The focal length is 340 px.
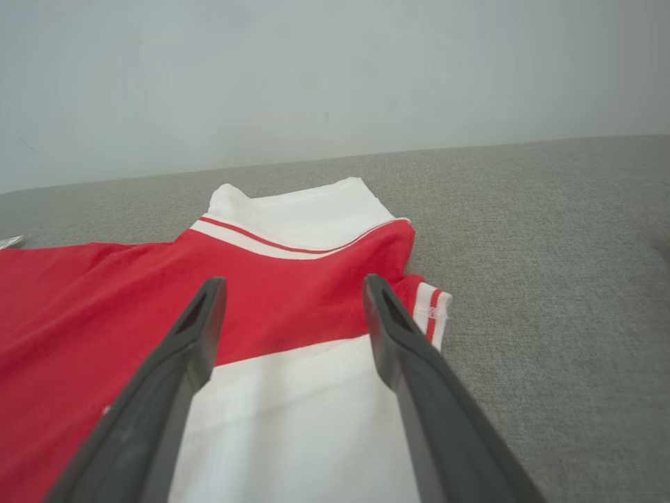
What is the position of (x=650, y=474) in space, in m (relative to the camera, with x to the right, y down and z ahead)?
(0.110, 0.077, 0.116)

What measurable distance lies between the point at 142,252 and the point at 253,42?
0.344 meters

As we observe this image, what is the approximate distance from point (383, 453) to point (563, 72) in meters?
0.478

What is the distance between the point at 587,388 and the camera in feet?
0.461

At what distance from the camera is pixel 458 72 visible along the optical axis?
0.438m

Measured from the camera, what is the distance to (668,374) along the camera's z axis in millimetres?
142

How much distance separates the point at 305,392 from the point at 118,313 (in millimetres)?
126

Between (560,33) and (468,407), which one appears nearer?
(468,407)

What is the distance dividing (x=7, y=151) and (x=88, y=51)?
297 millimetres

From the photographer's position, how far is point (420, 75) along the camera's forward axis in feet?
1.461

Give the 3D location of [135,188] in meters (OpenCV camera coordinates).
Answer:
(-0.198, -0.063, 0.328)

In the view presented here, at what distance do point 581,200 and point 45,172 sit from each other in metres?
0.798

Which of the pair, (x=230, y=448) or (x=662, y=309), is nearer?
(x=230, y=448)

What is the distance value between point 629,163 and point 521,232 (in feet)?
0.515

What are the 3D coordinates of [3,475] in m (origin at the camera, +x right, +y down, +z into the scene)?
(-0.140, 0.094, 0.121)

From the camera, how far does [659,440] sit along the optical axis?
0.123m

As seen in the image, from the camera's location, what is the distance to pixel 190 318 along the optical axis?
8.8 cm

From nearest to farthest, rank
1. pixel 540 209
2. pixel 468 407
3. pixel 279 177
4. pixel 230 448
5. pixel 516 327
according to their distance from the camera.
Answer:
pixel 468 407 → pixel 230 448 → pixel 516 327 → pixel 540 209 → pixel 279 177

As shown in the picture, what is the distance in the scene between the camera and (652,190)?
10.08 inches

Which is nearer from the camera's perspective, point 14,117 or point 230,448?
point 230,448

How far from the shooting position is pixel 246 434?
5.01 inches

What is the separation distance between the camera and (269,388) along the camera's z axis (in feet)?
0.466

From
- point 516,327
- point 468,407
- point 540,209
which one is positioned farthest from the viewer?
point 540,209
